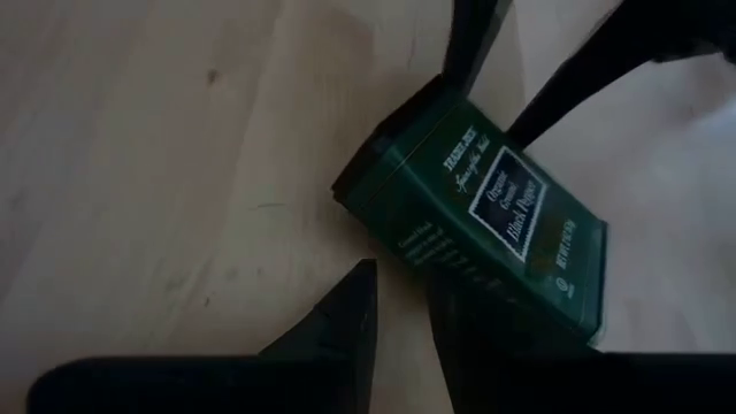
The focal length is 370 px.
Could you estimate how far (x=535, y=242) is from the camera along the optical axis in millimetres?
105

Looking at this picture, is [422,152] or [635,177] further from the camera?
[635,177]

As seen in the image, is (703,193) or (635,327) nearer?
(635,327)

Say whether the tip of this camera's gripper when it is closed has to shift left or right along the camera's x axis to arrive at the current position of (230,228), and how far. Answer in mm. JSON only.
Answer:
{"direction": "left", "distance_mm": 53}

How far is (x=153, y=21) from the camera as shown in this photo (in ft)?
0.433

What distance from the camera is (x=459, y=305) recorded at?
78mm

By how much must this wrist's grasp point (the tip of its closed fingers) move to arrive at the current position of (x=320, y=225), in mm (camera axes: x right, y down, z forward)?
(-27, -14, 17)

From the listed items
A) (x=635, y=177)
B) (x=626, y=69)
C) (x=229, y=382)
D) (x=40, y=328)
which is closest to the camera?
(x=229, y=382)

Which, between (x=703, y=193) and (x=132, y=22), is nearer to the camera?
(x=132, y=22)

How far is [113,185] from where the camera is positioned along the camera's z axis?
4.21 inches

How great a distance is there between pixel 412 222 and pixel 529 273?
34 mm

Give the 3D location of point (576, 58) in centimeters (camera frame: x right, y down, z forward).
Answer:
(6.4, -4.8, 11.5)

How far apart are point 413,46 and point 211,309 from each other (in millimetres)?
147

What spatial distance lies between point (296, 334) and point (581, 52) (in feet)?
0.379

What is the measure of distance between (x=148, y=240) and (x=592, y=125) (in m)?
0.225

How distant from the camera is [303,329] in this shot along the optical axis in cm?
6.5

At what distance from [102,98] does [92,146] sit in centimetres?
1.7

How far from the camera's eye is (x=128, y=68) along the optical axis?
0.400ft

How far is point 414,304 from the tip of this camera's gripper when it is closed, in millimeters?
23

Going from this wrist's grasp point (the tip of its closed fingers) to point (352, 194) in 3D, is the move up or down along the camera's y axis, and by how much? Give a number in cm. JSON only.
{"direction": "up", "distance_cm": 2.3}

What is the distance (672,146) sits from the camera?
0.780 feet

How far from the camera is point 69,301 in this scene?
93 millimetres

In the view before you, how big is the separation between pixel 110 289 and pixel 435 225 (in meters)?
0.087

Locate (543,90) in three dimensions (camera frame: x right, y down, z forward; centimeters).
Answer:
(5.9, -4.1, 12.5)

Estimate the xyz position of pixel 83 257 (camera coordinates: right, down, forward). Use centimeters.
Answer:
(-7.6, 1.2, 9.8)

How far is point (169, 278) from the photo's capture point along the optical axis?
0.103 metres

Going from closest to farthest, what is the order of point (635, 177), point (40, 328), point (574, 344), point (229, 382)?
point (229, 382) < point (574, 344) < point (40, 328) < point (635, 177)
